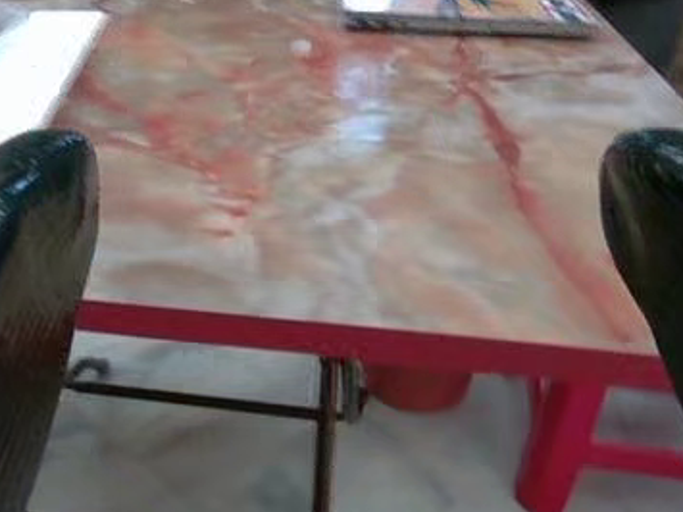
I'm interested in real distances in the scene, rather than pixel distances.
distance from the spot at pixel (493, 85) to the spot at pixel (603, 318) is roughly 0.30 m
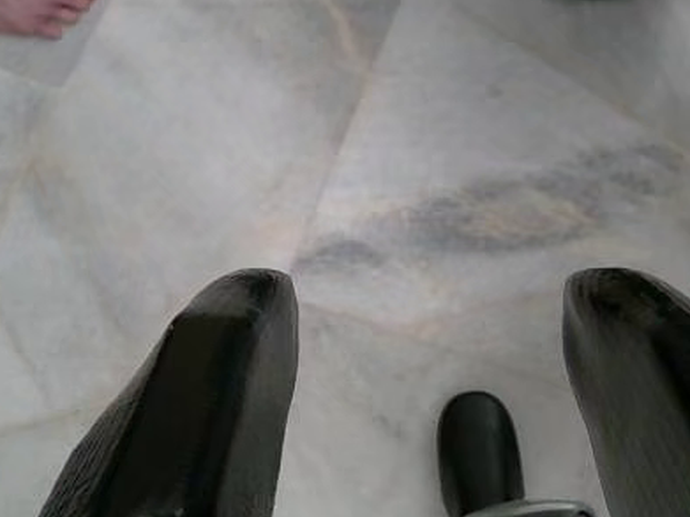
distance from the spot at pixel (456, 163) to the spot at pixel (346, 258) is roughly 0.15 m
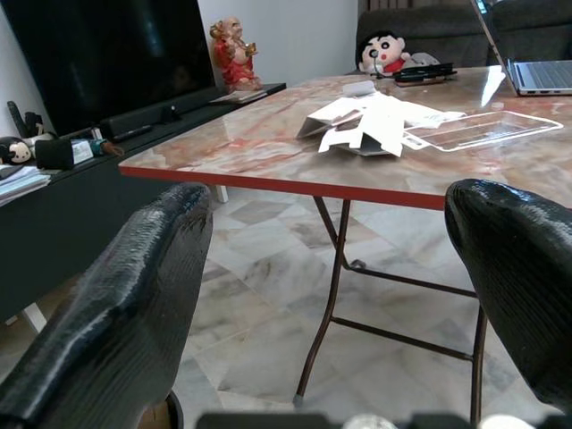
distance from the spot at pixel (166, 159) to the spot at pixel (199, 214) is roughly 0.59 m
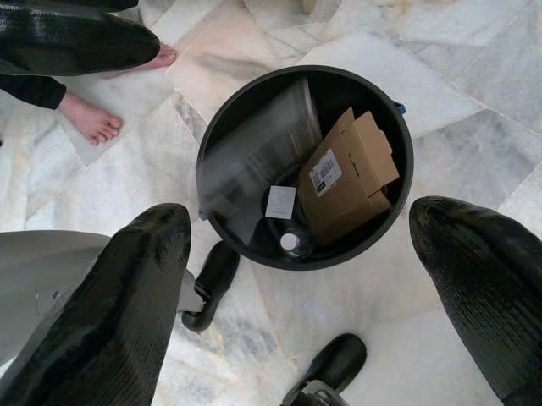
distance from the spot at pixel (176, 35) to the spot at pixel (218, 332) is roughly 0.79 m
